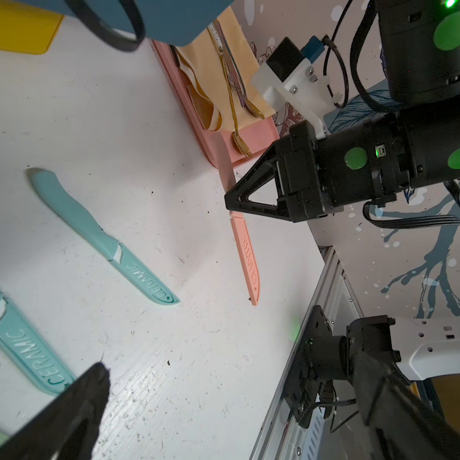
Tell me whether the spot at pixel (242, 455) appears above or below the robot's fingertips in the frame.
below
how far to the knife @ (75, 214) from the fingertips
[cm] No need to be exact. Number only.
20
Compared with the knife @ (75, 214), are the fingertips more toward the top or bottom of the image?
bottom
